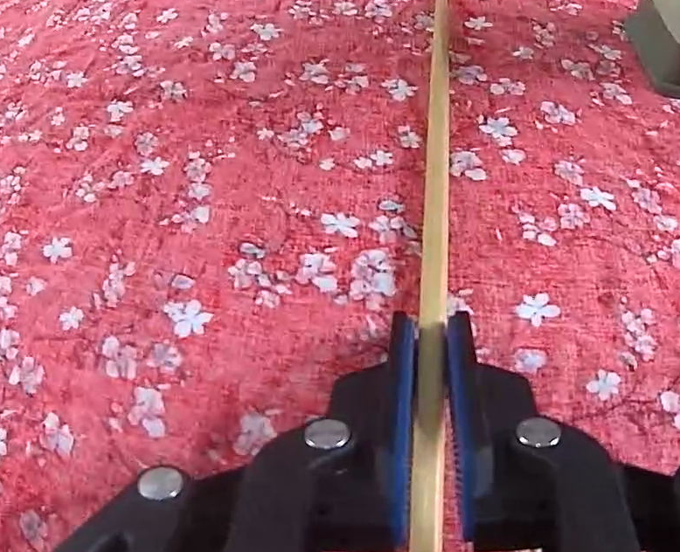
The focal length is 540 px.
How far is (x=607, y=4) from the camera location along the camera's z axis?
0.21m

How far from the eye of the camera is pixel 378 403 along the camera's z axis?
89mm

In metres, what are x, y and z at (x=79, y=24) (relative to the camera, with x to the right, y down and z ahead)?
(-0.143, -0.124, 0.237)

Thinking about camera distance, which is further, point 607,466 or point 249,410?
point 249,410

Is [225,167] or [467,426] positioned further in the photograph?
[225,167]

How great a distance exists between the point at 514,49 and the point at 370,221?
10.4 cm

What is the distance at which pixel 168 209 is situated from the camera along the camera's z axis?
0.545 feet

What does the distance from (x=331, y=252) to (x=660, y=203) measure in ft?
0.34

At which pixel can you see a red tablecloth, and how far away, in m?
(82,199), 0.171 m

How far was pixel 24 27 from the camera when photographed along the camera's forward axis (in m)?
0.24

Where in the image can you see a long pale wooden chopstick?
(436, 173)

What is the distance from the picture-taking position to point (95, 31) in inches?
9.14

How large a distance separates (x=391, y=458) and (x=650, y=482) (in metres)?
0.04

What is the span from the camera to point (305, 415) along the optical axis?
128 millimetres

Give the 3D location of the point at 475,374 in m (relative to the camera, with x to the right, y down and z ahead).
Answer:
(0.024, 0.018, 0.095)

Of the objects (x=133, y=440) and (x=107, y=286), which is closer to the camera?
(x=133, y=440)

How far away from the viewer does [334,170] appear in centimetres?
16.8

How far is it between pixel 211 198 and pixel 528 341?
0.341 feet

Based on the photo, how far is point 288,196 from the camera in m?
0.16
